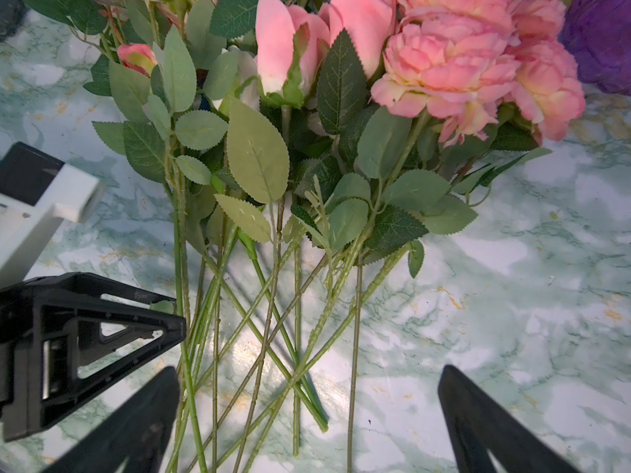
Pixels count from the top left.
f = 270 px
In the left-right direction, the stem at 359,276 is displaced from the claw by 4.7 centimetres to the right.
The remaining forward travel before the fingers are even with the stem at 359,276 is 12.2 centimetres.
